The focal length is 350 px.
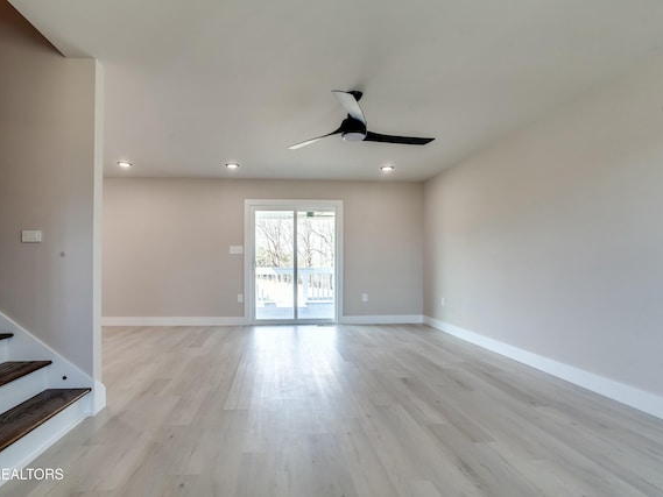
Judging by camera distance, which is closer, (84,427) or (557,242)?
(84,427)

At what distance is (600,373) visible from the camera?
265cm

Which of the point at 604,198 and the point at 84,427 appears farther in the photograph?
the point at 604,198

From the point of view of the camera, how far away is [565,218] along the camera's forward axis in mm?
2965

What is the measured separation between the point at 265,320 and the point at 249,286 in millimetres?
603

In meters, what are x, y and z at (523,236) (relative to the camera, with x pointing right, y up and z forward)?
(1.93, 0.12, 3.48)

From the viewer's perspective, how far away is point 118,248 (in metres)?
5.43

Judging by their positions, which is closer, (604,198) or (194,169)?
(604,198)

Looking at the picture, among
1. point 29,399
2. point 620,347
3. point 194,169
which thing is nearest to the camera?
point 29,399

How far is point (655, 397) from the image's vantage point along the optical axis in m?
2.27

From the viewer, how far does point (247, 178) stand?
218 inches

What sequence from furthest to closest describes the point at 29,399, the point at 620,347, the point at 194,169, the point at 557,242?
1. the point at 194,169
2. the point at 557,242
3. the point at 620,347
4. the point at 29,399

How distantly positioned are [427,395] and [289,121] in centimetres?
264

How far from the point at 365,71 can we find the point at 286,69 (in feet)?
1.79

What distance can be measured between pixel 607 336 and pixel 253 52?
3.21 meters

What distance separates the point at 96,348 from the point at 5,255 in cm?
80

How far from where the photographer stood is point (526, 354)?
3.43 m

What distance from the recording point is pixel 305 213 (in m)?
5.73

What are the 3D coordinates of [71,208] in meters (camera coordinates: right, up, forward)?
(-1.68, 0.26, 2.23)

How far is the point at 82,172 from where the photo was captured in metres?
2.24

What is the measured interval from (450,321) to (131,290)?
4.89 metres

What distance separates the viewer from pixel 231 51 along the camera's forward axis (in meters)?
2.17

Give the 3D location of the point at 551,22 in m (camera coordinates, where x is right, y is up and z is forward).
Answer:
(1.21, 1.24, 1.90)
